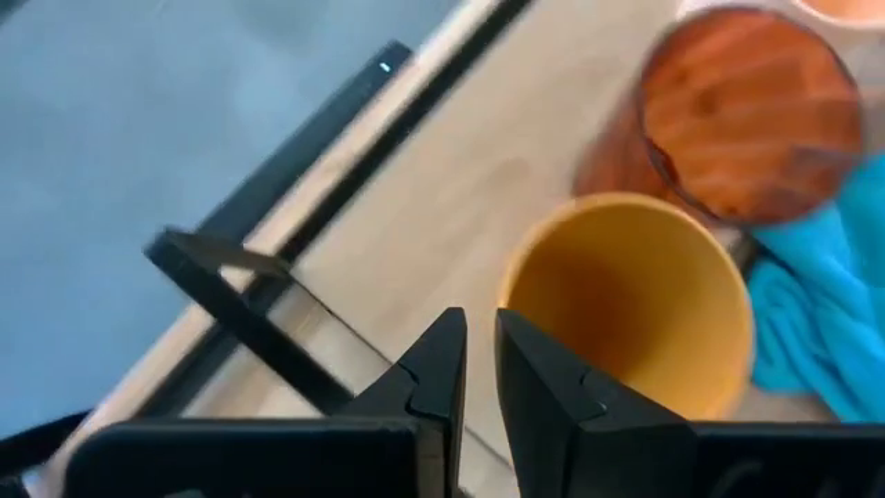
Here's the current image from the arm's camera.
Q1. Alignment to the amber cup at (766,101), two components please: lateral and vertical. (Unit: cm) Tell me briefly.
A1. Approximately 13.2 cm right and 5.1 cm up.

Q2. For the light blue cloth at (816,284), what's the left/right correction for the gripper (cm)? Tell me briefly.
A2. Around 23.5 cm right.

Q3. Tell me the along-axis distance from the gripper's tips to the light blue cloth. (Unit: cm) Tell me briefly.
A3. The light blue cloth: 17.3 cm.

